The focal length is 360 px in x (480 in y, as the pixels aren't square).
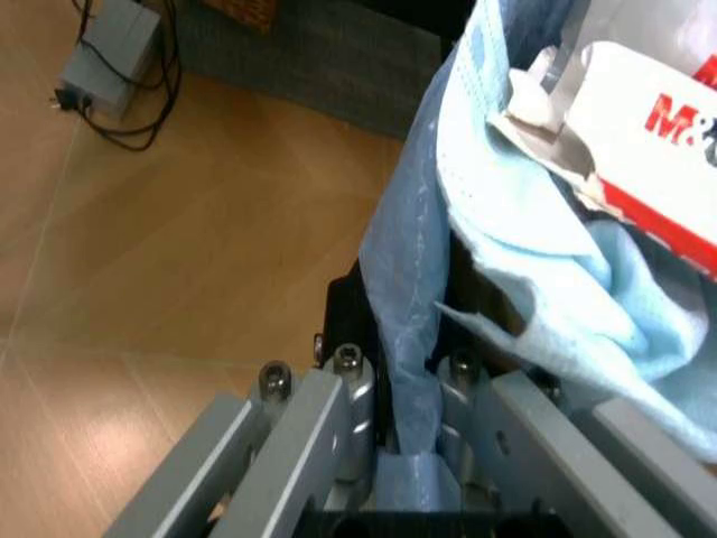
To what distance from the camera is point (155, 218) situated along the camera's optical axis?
0.871 meters

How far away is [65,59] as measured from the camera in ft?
3.007

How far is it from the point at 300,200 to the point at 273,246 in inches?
5.13

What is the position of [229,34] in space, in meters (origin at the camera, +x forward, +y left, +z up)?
(0.973, 0.341, 0.475)

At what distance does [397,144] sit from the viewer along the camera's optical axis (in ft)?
3.809

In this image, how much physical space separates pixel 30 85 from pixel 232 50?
47.6cm

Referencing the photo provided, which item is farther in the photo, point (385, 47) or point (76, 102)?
point (385, 47)

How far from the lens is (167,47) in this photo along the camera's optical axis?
101.0 centimetres

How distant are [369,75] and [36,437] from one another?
100.5cm

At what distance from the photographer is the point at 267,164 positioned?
3.292 feet

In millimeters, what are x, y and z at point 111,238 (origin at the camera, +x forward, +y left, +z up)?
(827, 560, 55)

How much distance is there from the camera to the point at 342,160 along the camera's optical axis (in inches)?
42.57

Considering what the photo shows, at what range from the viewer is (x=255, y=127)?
102.9 cm

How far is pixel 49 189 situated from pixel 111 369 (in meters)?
0.349

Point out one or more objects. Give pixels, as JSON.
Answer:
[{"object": "white-and-red packet", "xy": [650, 102]}, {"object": "light-blue bag", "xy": [409, 270]}]

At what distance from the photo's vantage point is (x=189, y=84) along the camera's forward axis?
100.3 centimetres

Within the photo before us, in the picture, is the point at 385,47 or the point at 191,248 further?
the point at 385,47

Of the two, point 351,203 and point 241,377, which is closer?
point 241,377
